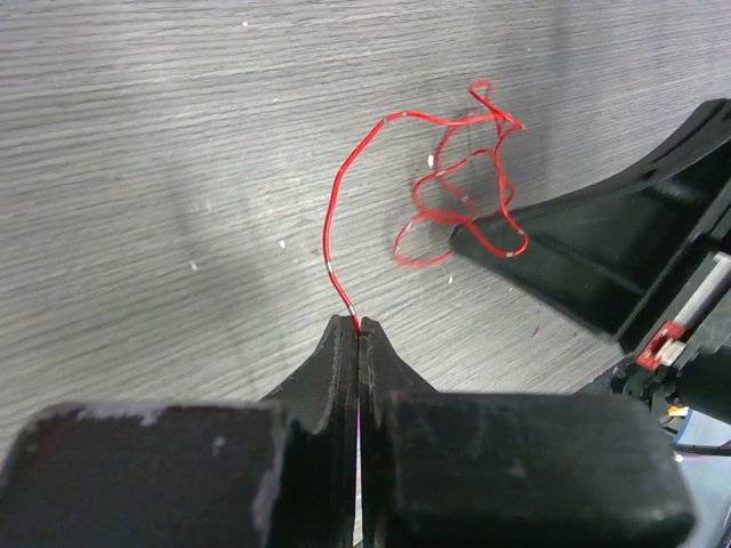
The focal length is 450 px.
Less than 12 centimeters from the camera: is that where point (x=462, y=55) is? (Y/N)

N.

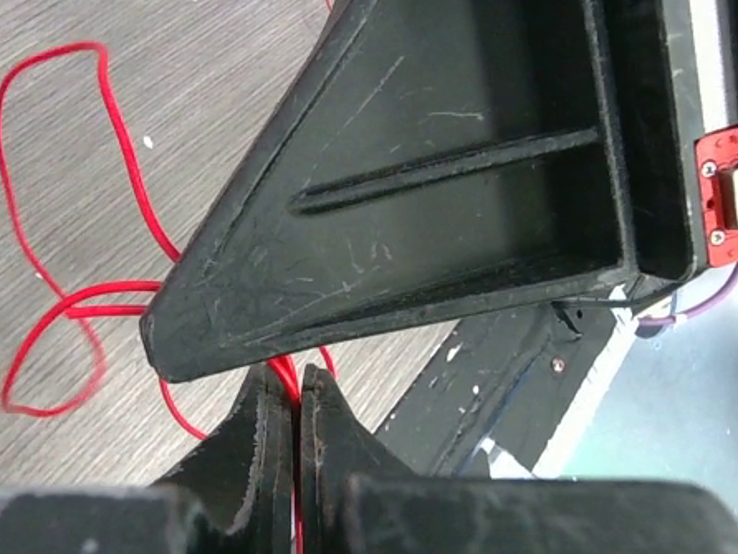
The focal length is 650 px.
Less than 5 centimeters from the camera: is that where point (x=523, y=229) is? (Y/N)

N.

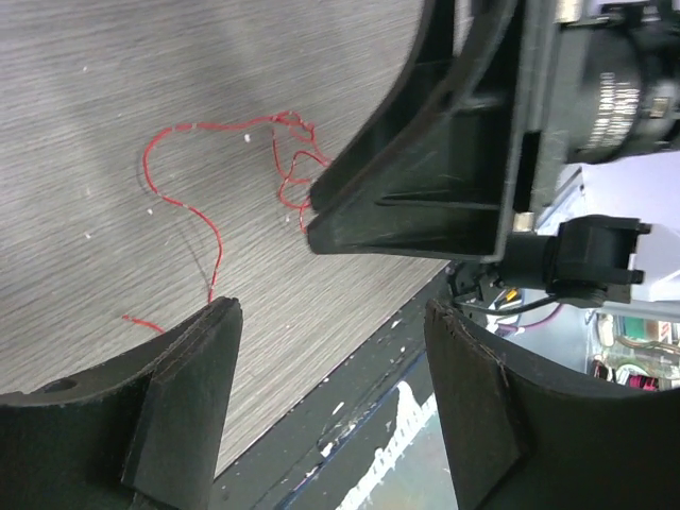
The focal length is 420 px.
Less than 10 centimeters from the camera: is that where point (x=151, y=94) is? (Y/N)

N.

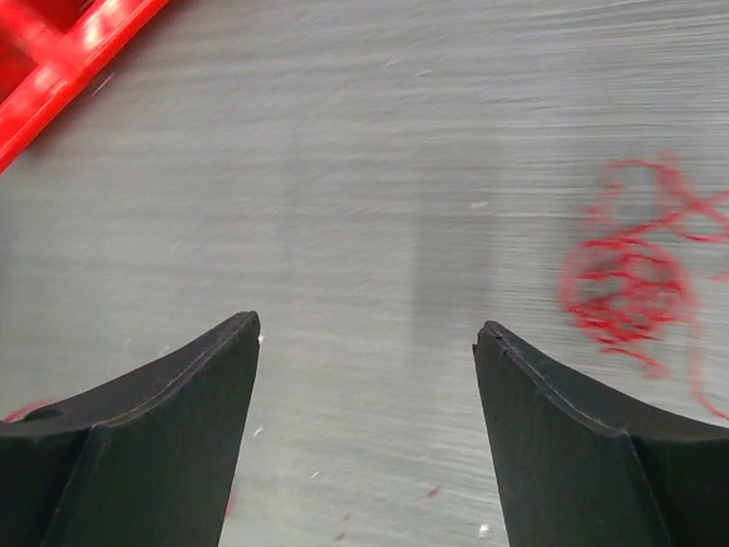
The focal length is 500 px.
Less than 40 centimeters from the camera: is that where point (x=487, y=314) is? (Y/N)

Y.

